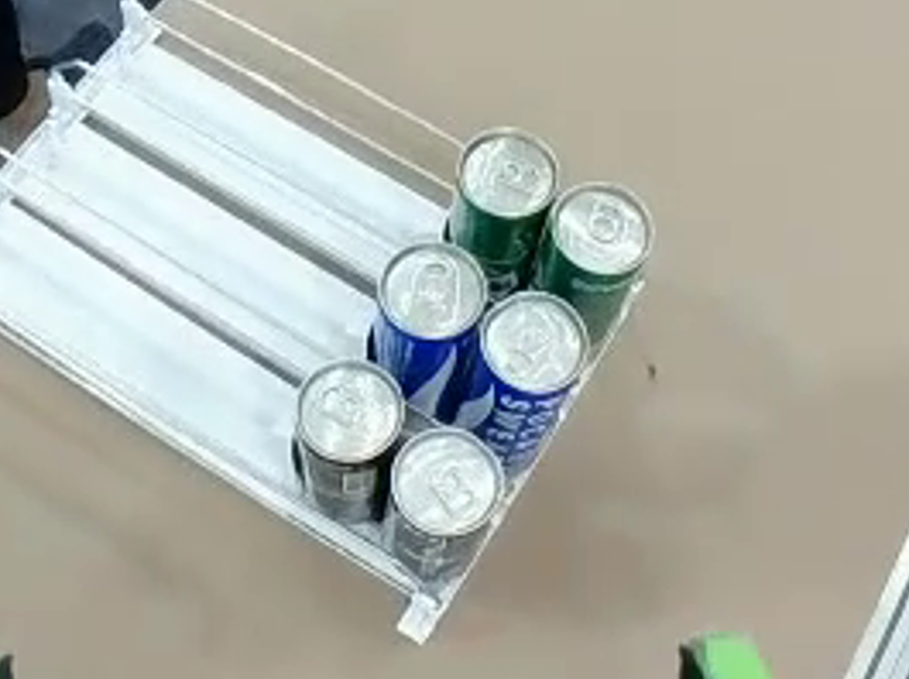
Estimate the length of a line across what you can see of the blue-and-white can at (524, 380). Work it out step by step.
Actual size ≈ 4.7 cm
Opposite edges: (478, 357), (567, 401)
Apparent size = √((567 − 478)² + (401 − 357)²) = 99 px
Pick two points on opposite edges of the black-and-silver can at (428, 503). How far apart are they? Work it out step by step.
Actual size ≈ 4.7 cm
Opposite edges: (392, 499), (494, 512)
Apparent size = √((494 − 392)² + (512 − 499)²) = 103 px
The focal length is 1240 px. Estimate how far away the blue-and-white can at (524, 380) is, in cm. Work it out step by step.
Depth = focal length × actual size / apparent size = 1240 × 4.7 / 99 = 58.9 cm
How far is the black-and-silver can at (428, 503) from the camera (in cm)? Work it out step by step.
Depth = focal length × actual size / apparent size = 1240 × 4.7 / 103 = 56.6 cm
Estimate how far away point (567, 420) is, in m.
0.71
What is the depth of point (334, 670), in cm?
64.5
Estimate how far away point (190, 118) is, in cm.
78.2
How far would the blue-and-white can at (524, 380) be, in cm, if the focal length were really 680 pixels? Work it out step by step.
Depth = focal length × actual size / apparent size = 680 × 4.7 / 99 = 32.3 cm
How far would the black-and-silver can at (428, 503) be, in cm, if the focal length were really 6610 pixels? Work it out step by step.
Depth = focal length × actual size / apparent size = 6610 × 4.7 / 103 = 301.6 cm
